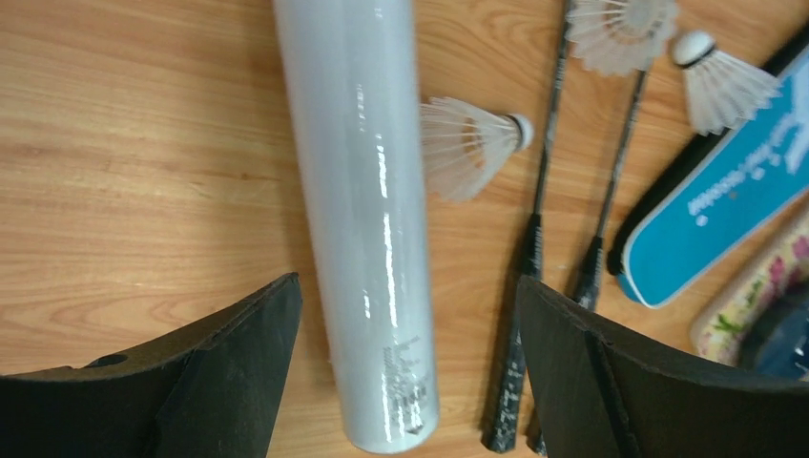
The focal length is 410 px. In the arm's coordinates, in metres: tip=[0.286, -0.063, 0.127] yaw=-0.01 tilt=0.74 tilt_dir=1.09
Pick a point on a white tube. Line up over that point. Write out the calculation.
White tube: pixel (346, 37)
Going straight down, the gripper lands at: (360, 240)
Gap right in the picture ≈ -0.005 m
Gap up in the picture ≈ 0.092 m
Picture right, in the arm's axes = (cos(yaw), sin(yaw)) = (cos(-0.01), sin(-0.01)) = (1.000, -0.010)
Picture up, in the arm's axes = (-sin(yaw), cos(yaw)) = (0.010, 1.000)
Move = gap right × picture right + gap up × picture up = -0.005 × (1.000, -0.010) + 0.092 × (0.010, 1.000) = (-0.004, 0.092) m
Target = tip + move = (0.286, -0.063) + (-0.004, 0.092) = (0.282, 0.029) m
Length of the move = √((-0.004)² + 0.092²) = 0.092 m
Lined up already (within 0.02 m)? 0.092 ≥ 0.02, so no
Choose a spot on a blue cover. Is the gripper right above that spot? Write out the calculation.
Blue cover: pixel (748, 178)
Going straight down, the gripper lands at: (360, 240)
Gap right in the picture ≈ 0.395 m
Gap up in the picture ≈ 0.014 m
Picture right, in the arm's axes = (cos(yaw), sin(yaw)) = (cos(-0.01), sin(-0.01)) = (1.000, -0.010)
Picture up, in the arm's axes = (-sin(yaw), cos(yaw)) = (0.010, 1.000)
Move = gap right × picture right + gap up × picture up = 0.395 × (1.000, -0.010) + 0.014 × (0.010, 1.000) = (0.395, 0.010) m
Target = tip + move = (0.286, -0.063) + (0.395, 0.010) = (0.681, -0.053) m
Length of the move = √(0.395² + 0.010²) = 0.395 m
Lined up (within 0.02 m)? 0.395 ≥ 0.02, so no
